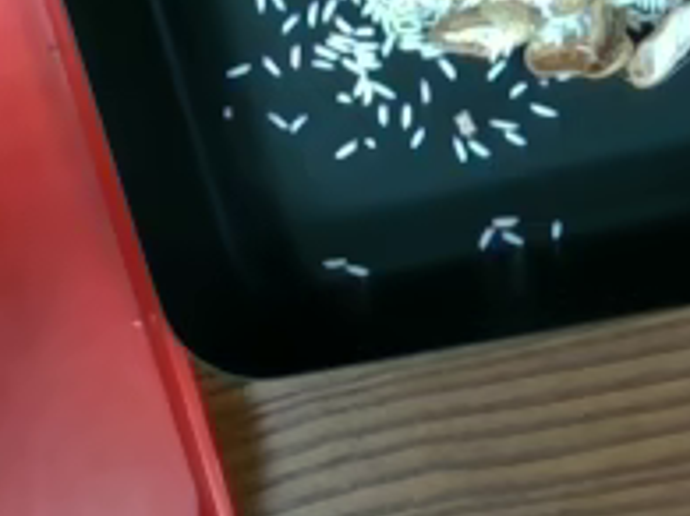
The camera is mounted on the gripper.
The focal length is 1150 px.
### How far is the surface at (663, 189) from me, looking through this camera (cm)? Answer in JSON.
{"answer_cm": 30.6}

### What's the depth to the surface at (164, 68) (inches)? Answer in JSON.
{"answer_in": 12.2}

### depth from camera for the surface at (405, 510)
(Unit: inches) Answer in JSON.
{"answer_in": 13.9}

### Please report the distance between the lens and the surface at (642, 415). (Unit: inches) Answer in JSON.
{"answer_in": 13.1}

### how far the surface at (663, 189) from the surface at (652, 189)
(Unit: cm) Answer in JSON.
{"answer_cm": 0.3}

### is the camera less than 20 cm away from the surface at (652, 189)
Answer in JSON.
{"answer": false}

